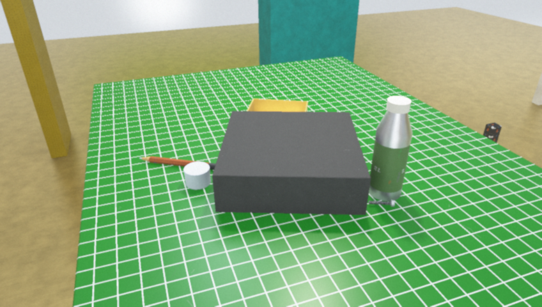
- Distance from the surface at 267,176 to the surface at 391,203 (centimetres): 18.4
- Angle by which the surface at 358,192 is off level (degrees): 90
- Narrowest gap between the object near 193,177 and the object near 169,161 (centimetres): 1.7
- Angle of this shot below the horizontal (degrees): 30
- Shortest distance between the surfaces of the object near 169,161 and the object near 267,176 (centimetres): 1.5
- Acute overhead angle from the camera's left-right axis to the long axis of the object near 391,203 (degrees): 4
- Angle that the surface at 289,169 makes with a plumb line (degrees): 90
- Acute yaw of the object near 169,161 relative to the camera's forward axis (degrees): 77
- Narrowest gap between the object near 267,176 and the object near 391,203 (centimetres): 0.8
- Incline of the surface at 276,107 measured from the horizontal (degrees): 90
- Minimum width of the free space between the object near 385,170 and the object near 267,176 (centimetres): 1.3
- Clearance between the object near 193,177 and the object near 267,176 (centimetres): 1.9
